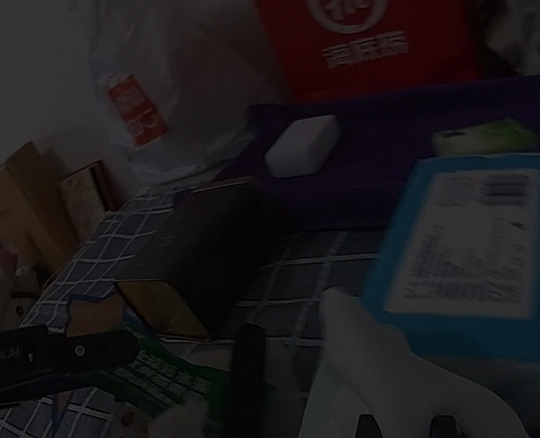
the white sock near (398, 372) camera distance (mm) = 126
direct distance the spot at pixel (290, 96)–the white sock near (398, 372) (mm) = 507
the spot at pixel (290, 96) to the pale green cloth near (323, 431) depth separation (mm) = 448
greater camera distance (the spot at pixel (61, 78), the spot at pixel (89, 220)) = spot at pixel (89, 220)
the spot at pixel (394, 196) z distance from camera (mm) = 319
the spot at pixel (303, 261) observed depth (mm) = 350
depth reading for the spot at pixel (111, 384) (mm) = 240
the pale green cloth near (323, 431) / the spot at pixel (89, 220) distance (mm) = 985
